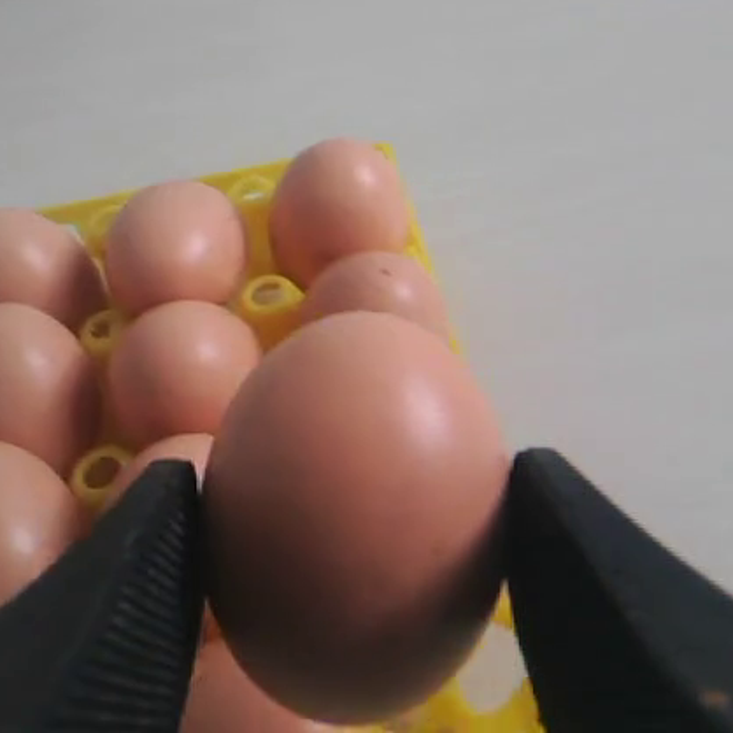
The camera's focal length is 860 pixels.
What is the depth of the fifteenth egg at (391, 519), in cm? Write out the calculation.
Actual span: about 3.6 cm
Edges: (206, 505), (496, 528)
Apparent span = sqrt((496 - 206)^2 + (528 - 505)^2) = 291 px
Distance = focal length * actual span / apparent span = 860 * 3.6 / 291 = 10.6 cm
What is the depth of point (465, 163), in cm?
35.6
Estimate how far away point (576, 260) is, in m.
0.315
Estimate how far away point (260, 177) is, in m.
0.290
